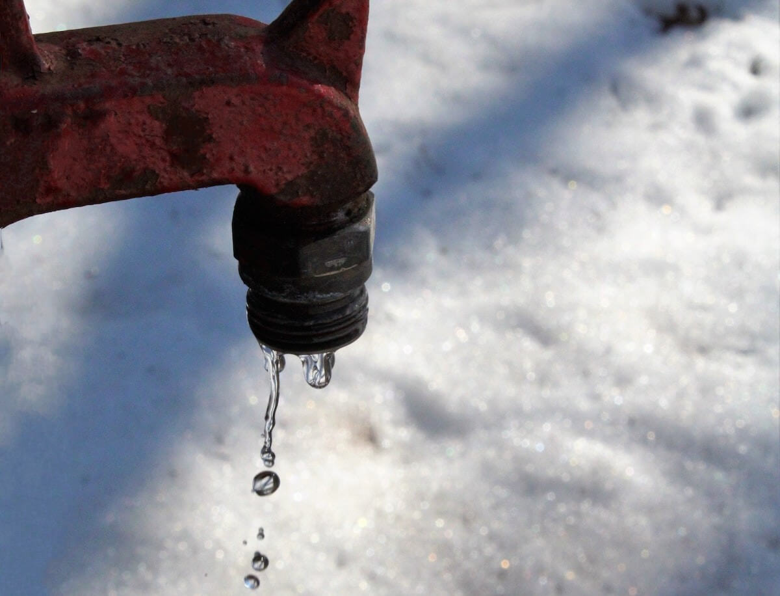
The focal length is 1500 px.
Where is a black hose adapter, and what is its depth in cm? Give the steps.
Position in the image: (304, 271)
Endpoints: (288, 207), (323, 352)
Size in the image = √((323 - 288)² + (352 - 207)²) = 149 px
Physical size ≈ 3.4 cm
Distance from the camera = focal length × physical size / size in the image = 1500 × 3.4 / 149 = 34.2 cm
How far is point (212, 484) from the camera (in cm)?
44.9
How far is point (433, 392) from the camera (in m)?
0.475
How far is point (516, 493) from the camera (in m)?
0.455
